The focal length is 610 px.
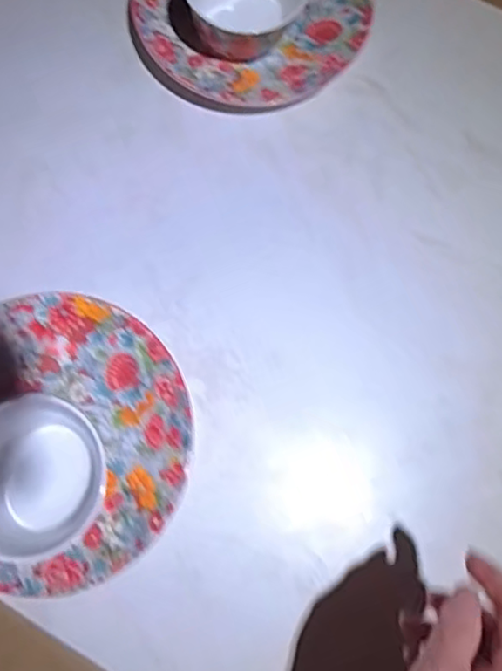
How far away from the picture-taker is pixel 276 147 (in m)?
0.52

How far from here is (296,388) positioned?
493 mm

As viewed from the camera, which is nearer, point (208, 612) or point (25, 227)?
point (208, 612)

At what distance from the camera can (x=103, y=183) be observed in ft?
1.69

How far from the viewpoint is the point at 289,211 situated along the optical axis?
513mm

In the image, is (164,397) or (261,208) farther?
(261,208)

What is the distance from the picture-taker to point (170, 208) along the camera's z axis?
20.32 inches

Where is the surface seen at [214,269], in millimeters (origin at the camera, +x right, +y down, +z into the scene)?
(-31, -56, 504)

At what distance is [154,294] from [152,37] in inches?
8.90

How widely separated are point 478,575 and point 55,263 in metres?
0.38

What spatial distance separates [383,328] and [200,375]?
152 millimetres

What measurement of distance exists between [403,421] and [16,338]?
307mm

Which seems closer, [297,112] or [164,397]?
[164,397]

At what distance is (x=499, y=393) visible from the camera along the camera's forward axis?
507 mm

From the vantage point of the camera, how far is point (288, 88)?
51.2 centimetres

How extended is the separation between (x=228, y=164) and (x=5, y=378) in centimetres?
25.6

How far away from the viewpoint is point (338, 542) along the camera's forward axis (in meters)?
0.47

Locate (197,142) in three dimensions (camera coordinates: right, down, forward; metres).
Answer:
(-0.047, -0.170, 0.524)

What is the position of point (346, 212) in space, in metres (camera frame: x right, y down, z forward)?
(0.079, -0.104, 0.514)

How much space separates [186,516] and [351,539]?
0.12 m

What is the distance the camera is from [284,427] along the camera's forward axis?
0.49 meters
